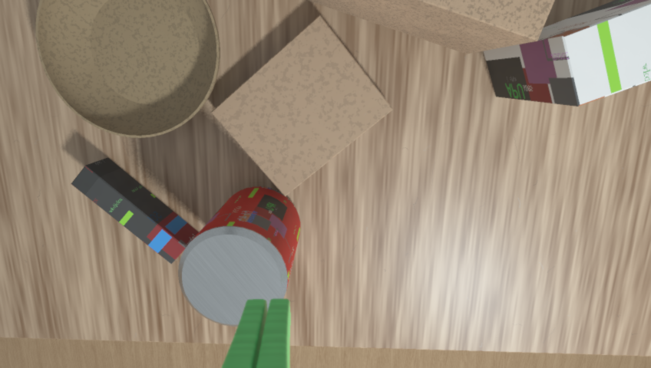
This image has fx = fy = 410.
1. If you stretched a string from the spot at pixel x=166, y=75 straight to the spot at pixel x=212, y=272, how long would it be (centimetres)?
17.2 cm
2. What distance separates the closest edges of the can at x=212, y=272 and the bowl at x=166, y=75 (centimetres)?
7.1 cm
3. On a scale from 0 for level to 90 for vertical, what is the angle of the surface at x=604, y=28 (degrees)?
0 degrees
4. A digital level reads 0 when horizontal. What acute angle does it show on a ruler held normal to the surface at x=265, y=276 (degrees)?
90 degrees
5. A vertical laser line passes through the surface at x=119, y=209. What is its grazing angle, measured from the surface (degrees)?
90 degrees
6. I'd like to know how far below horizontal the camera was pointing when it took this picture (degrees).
75 degrees
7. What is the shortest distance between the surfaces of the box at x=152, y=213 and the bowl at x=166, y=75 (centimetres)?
3.4 cm
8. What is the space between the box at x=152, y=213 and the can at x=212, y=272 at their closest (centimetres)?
2.1 cm
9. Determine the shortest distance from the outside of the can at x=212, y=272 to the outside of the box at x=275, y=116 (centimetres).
0.4 cm
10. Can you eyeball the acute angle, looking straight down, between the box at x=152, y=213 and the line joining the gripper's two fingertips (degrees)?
44 degrees
